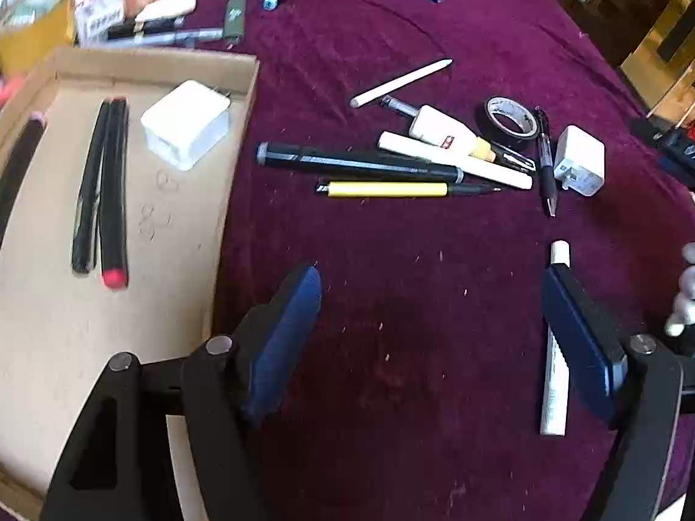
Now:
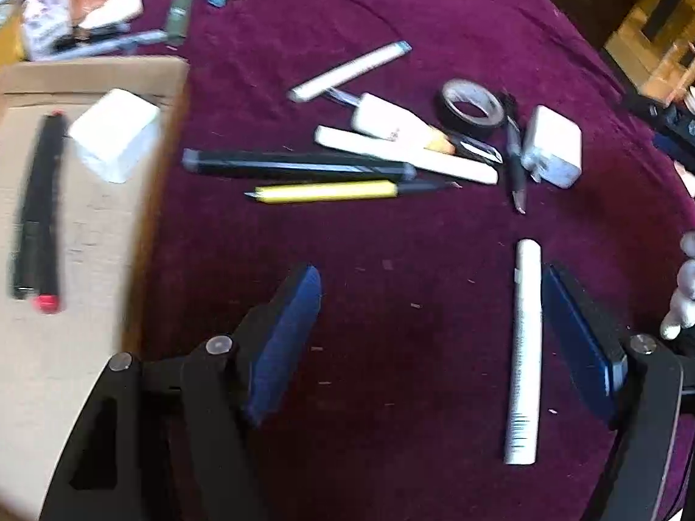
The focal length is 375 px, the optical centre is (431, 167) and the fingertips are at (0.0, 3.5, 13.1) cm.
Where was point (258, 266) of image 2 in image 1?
[321, 254]
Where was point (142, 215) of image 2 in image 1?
[215, 201]
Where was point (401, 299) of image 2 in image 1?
[450, 289]
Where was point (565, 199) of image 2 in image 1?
[589, 208]
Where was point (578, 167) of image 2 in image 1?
[602, 179]
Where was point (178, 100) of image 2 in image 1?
[249, 96]
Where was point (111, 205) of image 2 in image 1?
[180, 190]
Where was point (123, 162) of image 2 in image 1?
[195, 150]
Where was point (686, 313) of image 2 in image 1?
[688, 313]
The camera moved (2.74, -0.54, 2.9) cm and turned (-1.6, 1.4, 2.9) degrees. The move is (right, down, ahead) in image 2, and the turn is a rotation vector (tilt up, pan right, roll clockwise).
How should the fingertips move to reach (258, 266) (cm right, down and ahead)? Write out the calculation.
Match in image 1: (321, 254)
Lens distortion: too large to triangulate
Depth by eye ≈ 18.0 cm
Right of the camera ≈ -9.2 cm
Down from the camera ≈ 5.3 cm
Offset = (right, down, depth) - fingertips = (-9.2, 5.3, 18.0) - (0.0, 3.5, 13.1) = (-9.2, 1.8, 4.9) cm
Would closing now pinch that exact spot? no
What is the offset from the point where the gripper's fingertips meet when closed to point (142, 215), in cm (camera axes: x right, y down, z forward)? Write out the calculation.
Match in image 1: (215, 201)
Lens distortion: too large to triangulate
Depth by eye ≈ 13.7 cm
Right of the camera ≈ -13.6 cm
Down from the camera ≈ 2.3 cm
Offset = (right, down, depth) - fingertips = (-13.6, 2.3, 13.7) - (0.0, 3.5, 13.1) = (-13.6, -1.2, 0.6) cm
Would closing now pinch that exact spot? no
